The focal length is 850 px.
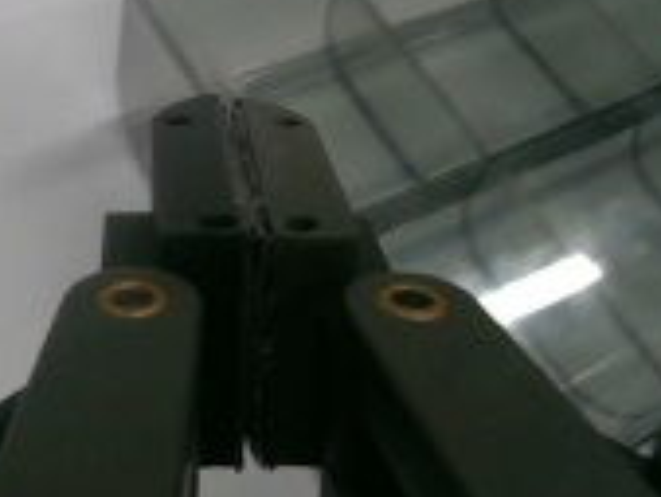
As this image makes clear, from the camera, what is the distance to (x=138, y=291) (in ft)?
0.252

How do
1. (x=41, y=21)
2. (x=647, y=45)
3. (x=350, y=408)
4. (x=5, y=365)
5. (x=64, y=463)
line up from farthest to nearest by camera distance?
1. (x=647, y=45)
2. (x=41, y=21)
3. (x=5, y=365)
4. (x=350, y=408)
5. (x=64, y=463)

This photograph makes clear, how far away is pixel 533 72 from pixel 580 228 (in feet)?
0.167

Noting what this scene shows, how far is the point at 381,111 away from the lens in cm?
22.3

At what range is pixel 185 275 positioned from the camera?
0.083 metres

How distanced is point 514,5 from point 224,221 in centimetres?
19.4

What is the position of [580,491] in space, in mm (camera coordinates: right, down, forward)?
(16, 16, 60)

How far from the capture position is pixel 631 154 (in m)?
0.238

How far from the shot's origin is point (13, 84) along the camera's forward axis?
7.69 inches

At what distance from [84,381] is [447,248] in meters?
0.151

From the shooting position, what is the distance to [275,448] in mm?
89

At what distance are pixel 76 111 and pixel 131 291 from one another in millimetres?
133

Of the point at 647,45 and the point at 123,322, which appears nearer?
the point at 123,322

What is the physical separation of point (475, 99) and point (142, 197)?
96 mm

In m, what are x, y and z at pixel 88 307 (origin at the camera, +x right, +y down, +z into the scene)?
(-0.021, 0.005, 0.073)

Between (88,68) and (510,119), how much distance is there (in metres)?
0.112

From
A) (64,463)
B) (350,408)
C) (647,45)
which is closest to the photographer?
(64,463)

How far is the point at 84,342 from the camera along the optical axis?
6.9cm

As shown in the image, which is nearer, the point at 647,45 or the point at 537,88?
the point at 537,88

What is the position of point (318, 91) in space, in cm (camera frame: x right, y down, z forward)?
(-0.4, -4.0, 22.0)

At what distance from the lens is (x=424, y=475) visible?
0.064m

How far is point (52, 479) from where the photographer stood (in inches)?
2.16

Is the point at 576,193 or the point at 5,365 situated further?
the point at 576,193
